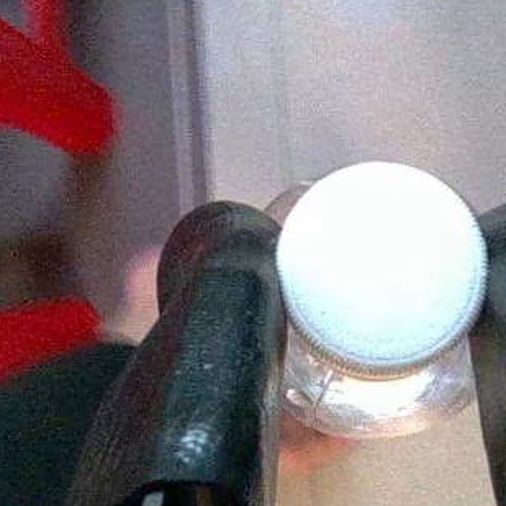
Query: What's the actual width across the white lid? Use a full sentence.
Result: To fit around the white lid, the fingers should spread 27 mm.
